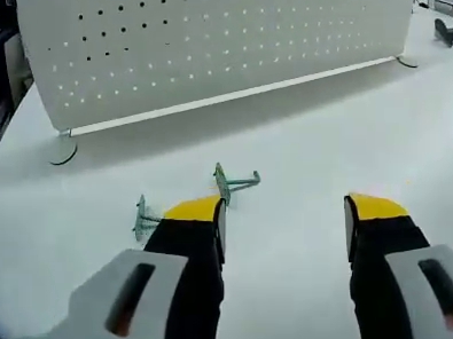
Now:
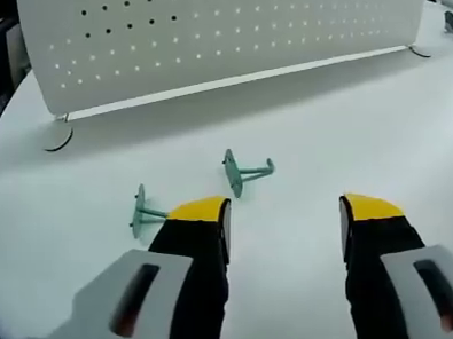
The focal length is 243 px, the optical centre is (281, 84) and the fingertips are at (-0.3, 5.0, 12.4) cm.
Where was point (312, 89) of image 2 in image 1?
[301, 104]
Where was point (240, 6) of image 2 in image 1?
[230, 27]
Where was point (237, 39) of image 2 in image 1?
[227, 59]
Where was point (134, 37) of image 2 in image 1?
[132, 59]
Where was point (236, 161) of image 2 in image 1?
[225, 174]
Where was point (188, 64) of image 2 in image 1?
[183, 83]
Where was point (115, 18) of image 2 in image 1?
[114, 42]
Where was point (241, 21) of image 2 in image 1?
[232, 41]
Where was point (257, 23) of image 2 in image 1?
[246, 43]
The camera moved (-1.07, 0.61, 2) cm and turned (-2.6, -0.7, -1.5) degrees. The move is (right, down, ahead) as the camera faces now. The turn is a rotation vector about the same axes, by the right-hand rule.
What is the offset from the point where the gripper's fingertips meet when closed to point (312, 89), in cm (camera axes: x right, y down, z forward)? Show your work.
Same point in image 1: (301, 104)
Lens distortion: small
Corrected for the turn = (301, 104) rotated by (2.6, 0.7, 1.5) degrees = (304, 94)
Disparity in x = 304 - 312 = -8 px, too small to triangulate
Depth: about 32.8 cm
Right of the camera = (x - centre x) * depth / focal length = (312 - 281) * 32.8 / 243 = 4.2 cm
Down from the camera = (y - centre y) * depth / focal length = (89 - 84) * 32.8 / 243 = 0.7 cm
From the fingertips = (right, down, depth) - fingertips = (4.2, 0.7, 32.8) - (-0.3, 5.0, 12.4) = (4.5, -4.3, 20.4) cm
Between the fingers? no
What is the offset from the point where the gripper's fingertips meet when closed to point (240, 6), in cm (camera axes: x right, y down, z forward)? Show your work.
Same point in image 1: (230, 27)
Lens distortion: small
Corrected for the turn = (230, 27) rotated by (2.6, 0.7, 1.5) degrees = (234, 14)
Disparity in y = 14 - 6 = 8 px, too small to triangulate
Depth: about 27.9 cm
Right of the camera: about -4.9 cm
Down from the camera: about -9.4 cm
From the fingertips = (right, down, depth) - fingertips = (-4.9, -9.4, 27.9) - (-0.3, 5.0, 12.4) = (-4.6, -14.4, 15.5) cm
Between the fingers? no
